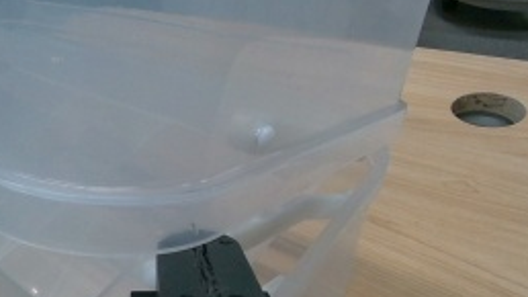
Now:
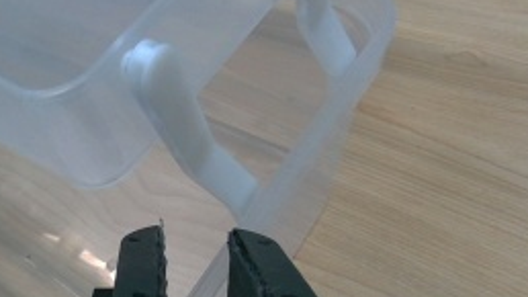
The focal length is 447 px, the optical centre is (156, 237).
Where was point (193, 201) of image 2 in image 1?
hidden
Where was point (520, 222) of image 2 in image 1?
out of view
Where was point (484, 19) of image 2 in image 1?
[474, 156]
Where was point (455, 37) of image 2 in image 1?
[451, 169]
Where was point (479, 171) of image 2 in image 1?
[477, 276]
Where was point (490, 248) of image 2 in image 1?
out of view
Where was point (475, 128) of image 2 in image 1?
[472, 241]
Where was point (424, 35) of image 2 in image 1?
[425, 166]
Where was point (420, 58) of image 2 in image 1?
[423, 183]
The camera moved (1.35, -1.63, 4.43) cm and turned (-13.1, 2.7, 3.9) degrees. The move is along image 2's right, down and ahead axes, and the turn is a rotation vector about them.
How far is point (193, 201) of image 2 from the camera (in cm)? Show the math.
Match in image 1: hidden, so can't triangulate
Depth by eye ≈ 24.1 cm
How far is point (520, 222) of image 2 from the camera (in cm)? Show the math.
Match in image 1: out of view, so can't triangulate
Depth by eye ≈ 20.1 cm
